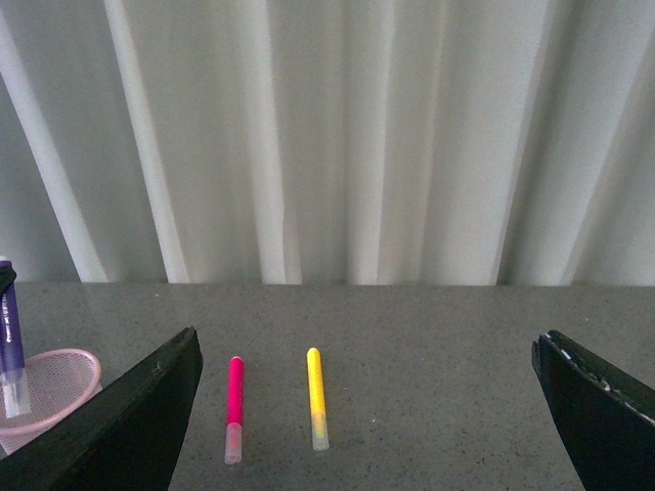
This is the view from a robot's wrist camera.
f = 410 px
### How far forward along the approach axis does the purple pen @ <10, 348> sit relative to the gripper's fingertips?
approx. 18.4 cm

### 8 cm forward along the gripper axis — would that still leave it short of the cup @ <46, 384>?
yep

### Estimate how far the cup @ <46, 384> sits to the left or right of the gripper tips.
27.6 cm left

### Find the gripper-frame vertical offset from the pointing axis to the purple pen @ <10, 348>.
17.9 cm down

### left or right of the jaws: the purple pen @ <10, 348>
left

